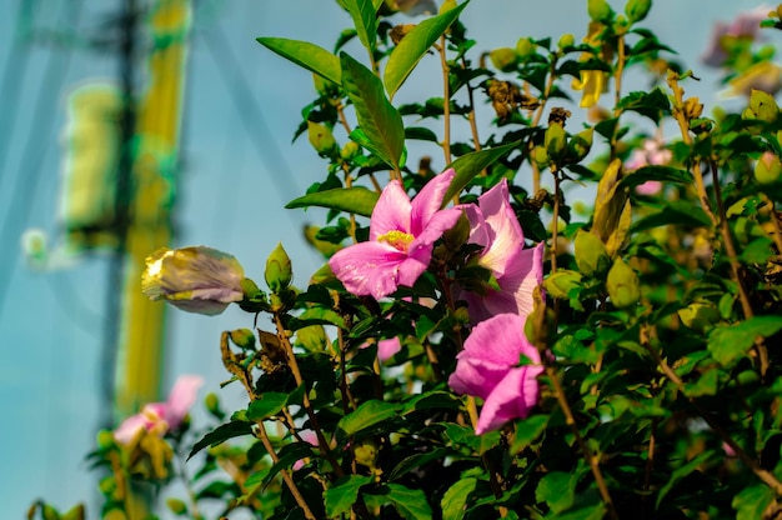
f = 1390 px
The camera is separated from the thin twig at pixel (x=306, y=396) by 83.4 cm.
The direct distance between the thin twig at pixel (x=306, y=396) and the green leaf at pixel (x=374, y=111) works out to 17.5 cm.
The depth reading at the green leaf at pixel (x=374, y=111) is 82.2 cm.
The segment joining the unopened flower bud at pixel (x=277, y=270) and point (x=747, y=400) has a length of 28.5 cm.
